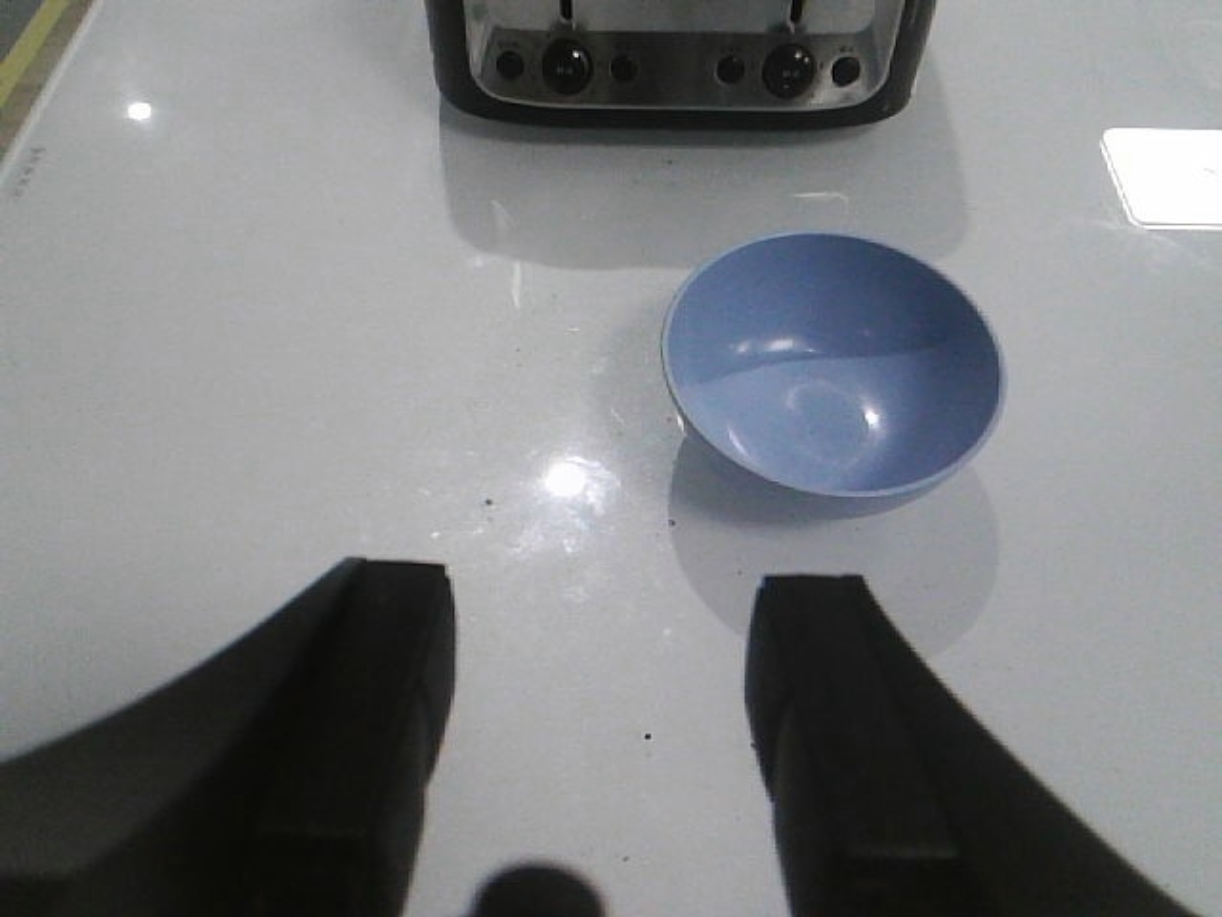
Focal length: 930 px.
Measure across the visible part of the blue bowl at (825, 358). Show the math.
Physical span ≈ 13.2 cm
Opposite edges: (671, 311), (995, 419)
Span in pixels = √((995 - 671)² + (419 - 311)²) = 342 px
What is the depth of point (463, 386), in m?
0.434
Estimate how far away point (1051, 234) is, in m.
0.491
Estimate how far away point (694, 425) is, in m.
0.351
